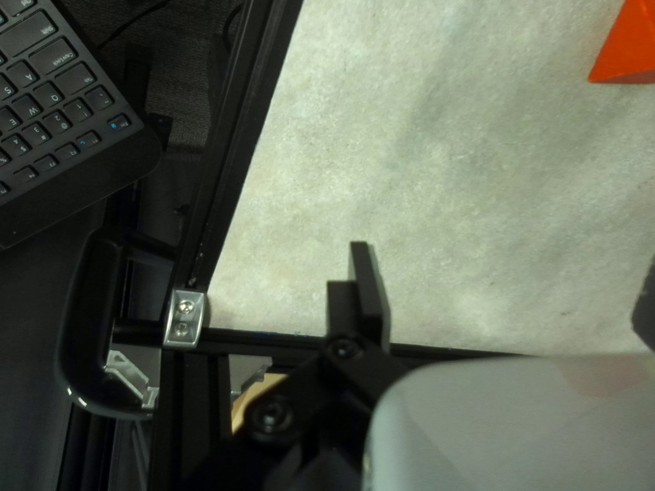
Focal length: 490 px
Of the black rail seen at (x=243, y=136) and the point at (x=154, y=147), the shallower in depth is the black rail seen at (x=243, y=136).
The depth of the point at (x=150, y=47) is 100.3 centimeters.
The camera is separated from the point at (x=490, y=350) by 39.6 centimeters.
